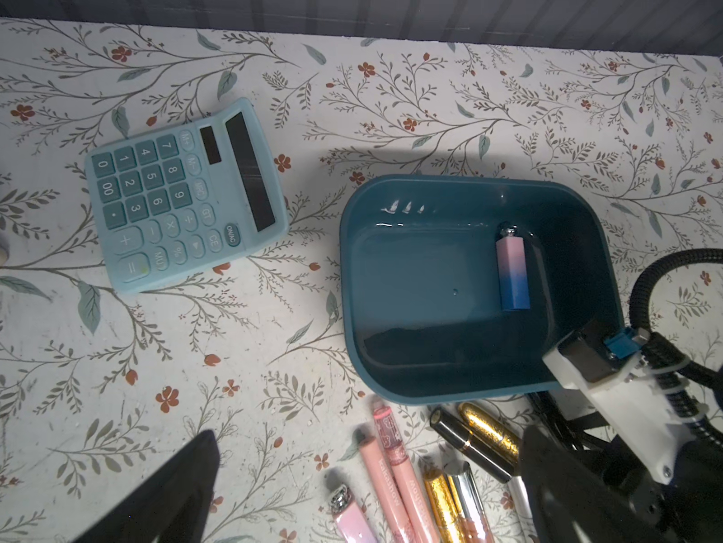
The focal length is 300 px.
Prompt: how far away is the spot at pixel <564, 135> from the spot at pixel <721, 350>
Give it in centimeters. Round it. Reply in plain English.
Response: Just about 30 centimeters.

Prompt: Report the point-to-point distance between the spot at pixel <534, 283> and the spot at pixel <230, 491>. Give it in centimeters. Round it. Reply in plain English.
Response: Around 33 centimeters, point to point.

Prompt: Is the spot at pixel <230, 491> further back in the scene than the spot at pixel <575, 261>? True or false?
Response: false

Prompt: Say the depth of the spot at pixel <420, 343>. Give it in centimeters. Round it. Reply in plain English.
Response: Roughly 28 centimeters.

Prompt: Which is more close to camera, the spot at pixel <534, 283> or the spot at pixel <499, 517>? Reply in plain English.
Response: It's the spot at pixel <499, 517>.

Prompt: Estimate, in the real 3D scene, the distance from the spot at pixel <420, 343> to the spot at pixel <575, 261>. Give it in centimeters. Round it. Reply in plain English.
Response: Estimated: 17 centimeters.

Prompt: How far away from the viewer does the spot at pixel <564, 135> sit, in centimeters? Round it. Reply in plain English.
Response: Around 38 centimeters.

